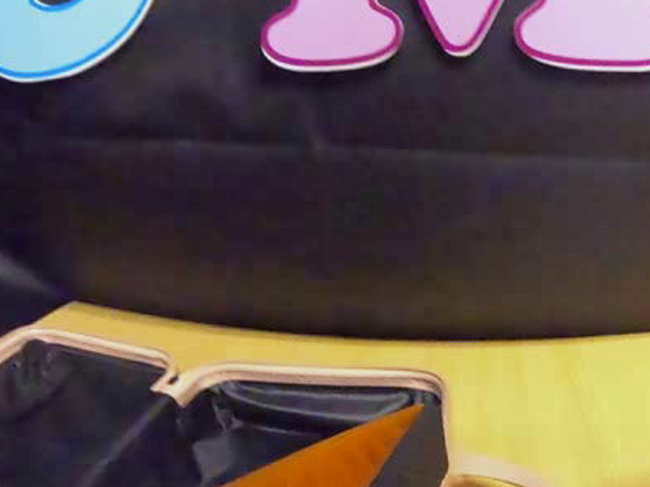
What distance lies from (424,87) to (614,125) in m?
0.165

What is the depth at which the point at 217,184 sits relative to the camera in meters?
0.502

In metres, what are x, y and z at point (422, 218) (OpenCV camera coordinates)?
(0.087, -0.025, 0.468)

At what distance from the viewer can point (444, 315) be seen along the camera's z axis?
526 millimetres

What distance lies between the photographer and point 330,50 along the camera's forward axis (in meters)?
0.410

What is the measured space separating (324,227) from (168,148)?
0.577 ft

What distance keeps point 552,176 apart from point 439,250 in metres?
0.130

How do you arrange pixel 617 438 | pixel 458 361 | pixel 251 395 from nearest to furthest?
pixel 617 438 → pixel 251 395 → pixel 458 361

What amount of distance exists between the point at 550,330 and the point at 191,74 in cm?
44.8

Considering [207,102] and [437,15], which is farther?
[207,102]

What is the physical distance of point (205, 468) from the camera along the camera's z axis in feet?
1.239

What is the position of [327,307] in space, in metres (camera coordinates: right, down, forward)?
(0.000, 0.074, 0.555)

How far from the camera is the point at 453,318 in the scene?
1.722 ft

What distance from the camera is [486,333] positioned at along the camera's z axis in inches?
20.71

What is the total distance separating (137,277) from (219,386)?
0.744 ft

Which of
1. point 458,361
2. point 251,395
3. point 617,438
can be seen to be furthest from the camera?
point 458,361

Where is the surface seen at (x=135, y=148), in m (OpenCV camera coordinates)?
(-0.201, -0.094, 0.508)

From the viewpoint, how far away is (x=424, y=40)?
1.280 feet

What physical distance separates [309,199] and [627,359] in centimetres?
35.4

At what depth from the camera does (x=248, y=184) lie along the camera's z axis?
493 mm

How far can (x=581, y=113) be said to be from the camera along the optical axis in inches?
15.15

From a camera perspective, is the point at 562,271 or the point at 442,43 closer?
the point at 442,43
